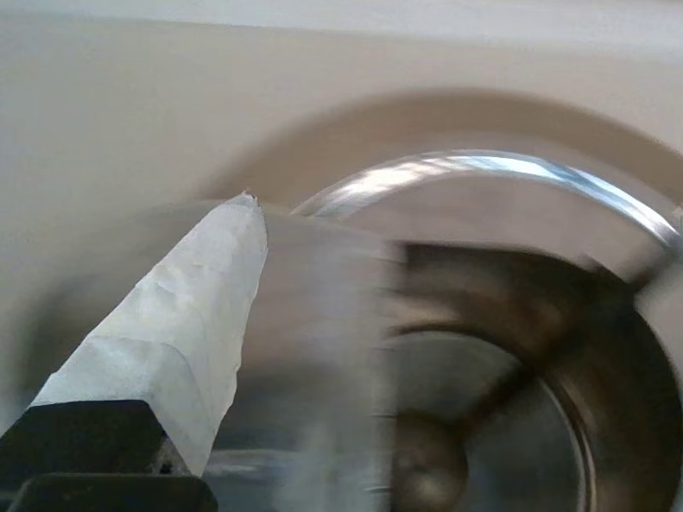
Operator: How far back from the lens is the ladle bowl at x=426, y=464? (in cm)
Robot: 21.6 centimetres
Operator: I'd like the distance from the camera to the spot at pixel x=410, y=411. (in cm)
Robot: 22.6 centimetres
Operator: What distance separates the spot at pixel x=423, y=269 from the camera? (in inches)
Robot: 9.7 inches
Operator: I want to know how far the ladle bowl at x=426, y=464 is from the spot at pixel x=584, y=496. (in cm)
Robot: 6.3 centimetres
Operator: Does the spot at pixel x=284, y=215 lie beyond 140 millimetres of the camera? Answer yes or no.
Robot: yes
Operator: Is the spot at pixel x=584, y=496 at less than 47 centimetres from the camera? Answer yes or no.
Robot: yes
